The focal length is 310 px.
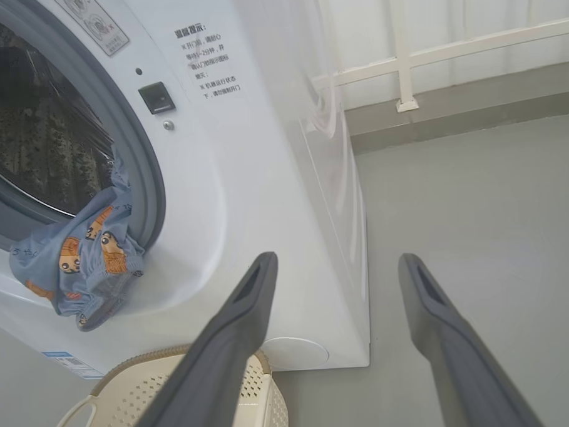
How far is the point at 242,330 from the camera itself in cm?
7.8

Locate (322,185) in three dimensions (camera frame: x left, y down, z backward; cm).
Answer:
(-4.2, -3.1, -33.7)

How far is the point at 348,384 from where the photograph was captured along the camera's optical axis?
0.46 meters

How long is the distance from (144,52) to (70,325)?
438 millimetres

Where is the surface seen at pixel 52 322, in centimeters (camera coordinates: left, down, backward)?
(34.9, 16.6, -49.7)

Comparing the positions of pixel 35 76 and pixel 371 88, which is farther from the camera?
pixel 371 88

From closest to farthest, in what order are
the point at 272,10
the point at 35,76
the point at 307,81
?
the point at 272,10, the point at 307,81, the point at 35,76

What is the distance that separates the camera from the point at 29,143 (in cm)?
61.0

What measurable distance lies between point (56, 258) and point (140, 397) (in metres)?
0.26

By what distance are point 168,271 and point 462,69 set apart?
3.751 ft

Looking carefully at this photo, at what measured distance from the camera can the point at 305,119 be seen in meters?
0.31

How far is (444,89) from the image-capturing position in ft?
3.54

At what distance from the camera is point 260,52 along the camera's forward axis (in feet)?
0.74

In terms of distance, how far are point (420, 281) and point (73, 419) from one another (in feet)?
1.80

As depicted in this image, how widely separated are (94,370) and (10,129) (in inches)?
17.81

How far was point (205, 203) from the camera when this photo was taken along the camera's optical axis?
32.2 centimetres

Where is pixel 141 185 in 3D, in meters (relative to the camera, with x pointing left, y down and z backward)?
(0.137, -0.027, -0.321)

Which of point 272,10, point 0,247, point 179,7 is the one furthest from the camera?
point 0,247

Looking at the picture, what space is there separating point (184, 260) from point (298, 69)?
0.815 feet

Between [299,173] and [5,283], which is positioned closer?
[299,173]

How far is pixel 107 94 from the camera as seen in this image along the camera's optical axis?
27.3 cm

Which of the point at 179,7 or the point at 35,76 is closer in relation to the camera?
the point at 179,7

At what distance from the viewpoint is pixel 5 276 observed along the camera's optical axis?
46.8 centimetres
